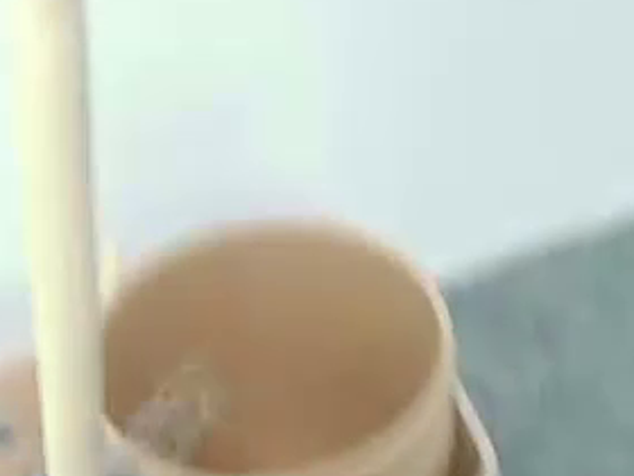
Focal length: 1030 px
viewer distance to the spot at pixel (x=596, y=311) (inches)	14.4
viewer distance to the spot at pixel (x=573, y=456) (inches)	12.9
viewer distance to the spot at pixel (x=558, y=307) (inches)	14.4
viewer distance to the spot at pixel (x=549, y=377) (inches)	13.6
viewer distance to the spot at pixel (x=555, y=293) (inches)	14.5
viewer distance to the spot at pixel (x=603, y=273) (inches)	14.9
